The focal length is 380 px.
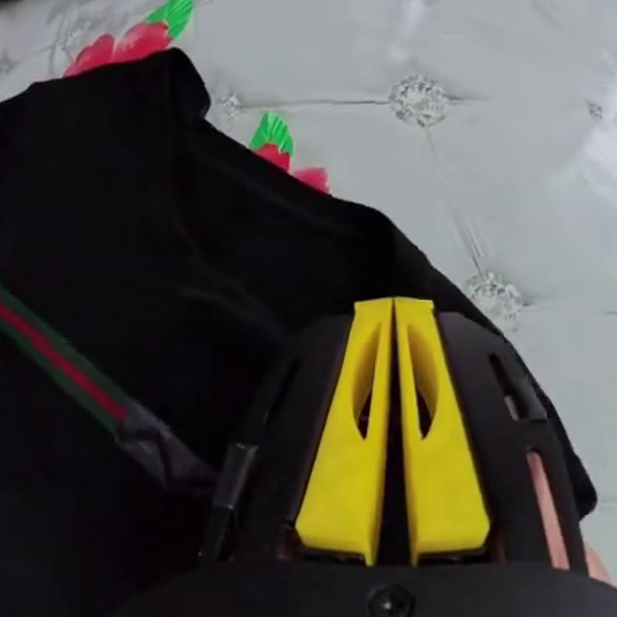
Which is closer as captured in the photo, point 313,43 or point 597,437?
point 597,437

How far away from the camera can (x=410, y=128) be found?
187mm

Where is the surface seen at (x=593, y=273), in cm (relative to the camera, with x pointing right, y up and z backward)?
(14.5, 1.9, -15.8)

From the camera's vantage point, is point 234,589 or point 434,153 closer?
point 234,589

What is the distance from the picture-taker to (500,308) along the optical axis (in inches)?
6.66

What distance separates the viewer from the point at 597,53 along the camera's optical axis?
16.4 centimetres

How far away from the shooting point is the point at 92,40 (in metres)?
0.258

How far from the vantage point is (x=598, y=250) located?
0.519 feet

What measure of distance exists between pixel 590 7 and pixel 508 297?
0.230m

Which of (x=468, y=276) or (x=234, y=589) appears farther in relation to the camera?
(x=468, y=276)

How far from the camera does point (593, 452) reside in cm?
14.9

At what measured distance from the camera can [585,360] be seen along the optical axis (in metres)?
0.156

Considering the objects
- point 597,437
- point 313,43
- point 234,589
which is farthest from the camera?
point 313,43

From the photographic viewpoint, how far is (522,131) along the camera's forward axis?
0.173 m

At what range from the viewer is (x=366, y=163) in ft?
0.626

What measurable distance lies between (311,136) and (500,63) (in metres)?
0.123

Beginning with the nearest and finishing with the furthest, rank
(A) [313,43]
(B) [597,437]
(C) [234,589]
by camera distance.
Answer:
1. (C) [234,589]
2. (B) [597,437]
3. (A) [313,43]

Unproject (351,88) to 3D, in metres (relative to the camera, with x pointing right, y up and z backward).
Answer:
(0.021, 0.127, -0.197)

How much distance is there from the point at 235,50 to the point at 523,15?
191 millimetres

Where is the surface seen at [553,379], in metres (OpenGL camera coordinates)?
(0.120, -0.035, -0.159)

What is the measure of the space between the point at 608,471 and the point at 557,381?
61 millimetres

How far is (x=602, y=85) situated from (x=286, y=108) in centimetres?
19.6

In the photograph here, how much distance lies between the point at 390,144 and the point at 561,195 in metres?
0.096
